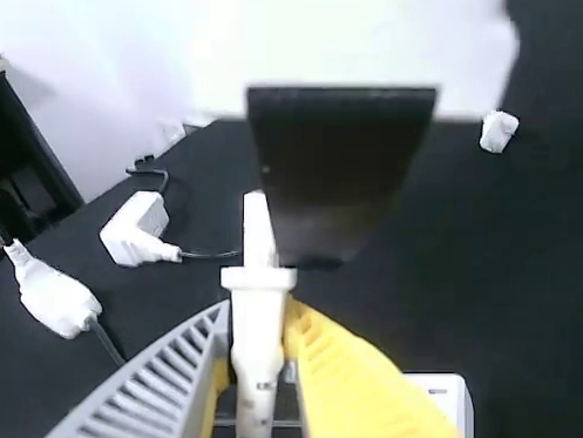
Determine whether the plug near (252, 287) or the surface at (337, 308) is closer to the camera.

the plug near (252, 287)

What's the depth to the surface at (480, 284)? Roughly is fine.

26 centimetres

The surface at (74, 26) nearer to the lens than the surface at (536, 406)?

no

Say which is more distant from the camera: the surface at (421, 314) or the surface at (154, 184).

the surface at (154, 184)

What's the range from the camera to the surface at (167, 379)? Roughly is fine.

10 centimetres

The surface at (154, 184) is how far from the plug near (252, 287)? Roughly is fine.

33 centimetres

